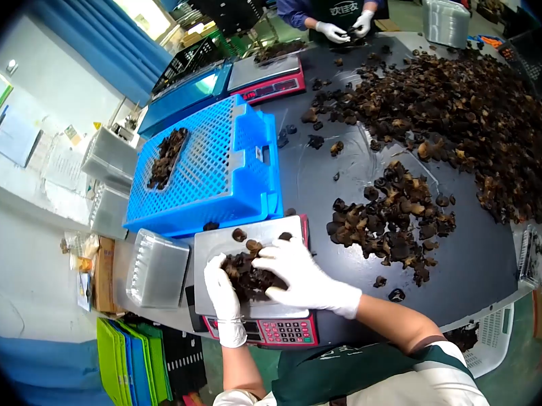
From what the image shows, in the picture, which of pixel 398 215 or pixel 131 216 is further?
pixel 131 216

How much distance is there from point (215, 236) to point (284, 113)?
48.9 cm

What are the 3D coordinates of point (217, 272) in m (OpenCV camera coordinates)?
(-0.102, 0.131, 0.369)

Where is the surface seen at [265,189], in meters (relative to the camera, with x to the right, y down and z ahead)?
(-0.015, -0.037, 0.562)

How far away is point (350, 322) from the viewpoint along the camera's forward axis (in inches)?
15.15

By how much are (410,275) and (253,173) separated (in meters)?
0.458

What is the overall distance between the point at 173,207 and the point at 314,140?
44.8 cm

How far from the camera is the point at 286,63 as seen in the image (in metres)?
0.637

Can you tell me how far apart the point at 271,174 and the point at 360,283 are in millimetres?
381

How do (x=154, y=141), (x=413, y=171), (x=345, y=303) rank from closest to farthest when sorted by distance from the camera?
(x=345, y=303) → (x=413, y=171) → (x=154, y=141)

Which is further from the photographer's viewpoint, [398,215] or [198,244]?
[198,244]

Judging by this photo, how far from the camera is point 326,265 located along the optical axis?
0.488m

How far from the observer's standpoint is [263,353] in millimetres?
934

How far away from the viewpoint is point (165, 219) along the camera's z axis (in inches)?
22.78

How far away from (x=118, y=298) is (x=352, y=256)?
1.135 meters

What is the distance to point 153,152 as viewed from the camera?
667mm

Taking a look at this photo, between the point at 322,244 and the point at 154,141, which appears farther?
the point at 154,141

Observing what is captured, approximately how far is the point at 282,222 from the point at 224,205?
15.6 cm

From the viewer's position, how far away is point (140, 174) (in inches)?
25.72

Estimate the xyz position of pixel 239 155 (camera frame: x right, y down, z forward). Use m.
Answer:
(-0.077, -0.114, 0.489)

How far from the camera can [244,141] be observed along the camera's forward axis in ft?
1.858

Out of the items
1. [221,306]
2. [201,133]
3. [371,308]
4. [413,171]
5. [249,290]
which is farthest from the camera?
[201,133]

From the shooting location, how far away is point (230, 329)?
1.105 ft
